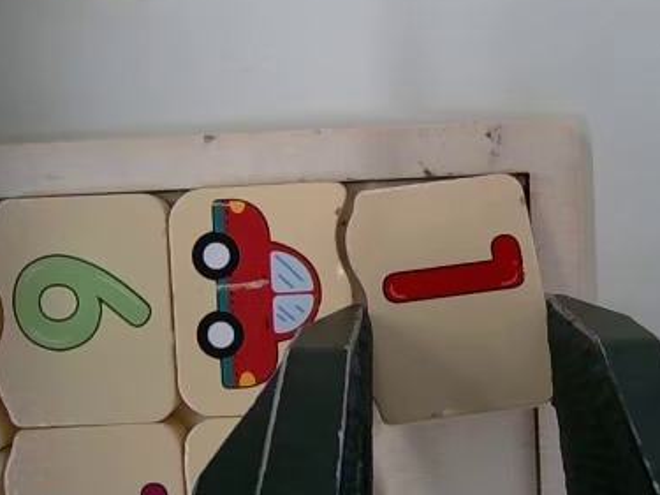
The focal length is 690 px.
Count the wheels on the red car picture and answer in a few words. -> Two wheels
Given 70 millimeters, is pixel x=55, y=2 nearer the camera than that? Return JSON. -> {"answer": false}
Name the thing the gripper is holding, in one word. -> Tile
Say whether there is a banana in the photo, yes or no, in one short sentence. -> No, there is no banana in the photo.
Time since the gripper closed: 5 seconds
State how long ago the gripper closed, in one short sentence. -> The gripper closed 5 seconds ago.
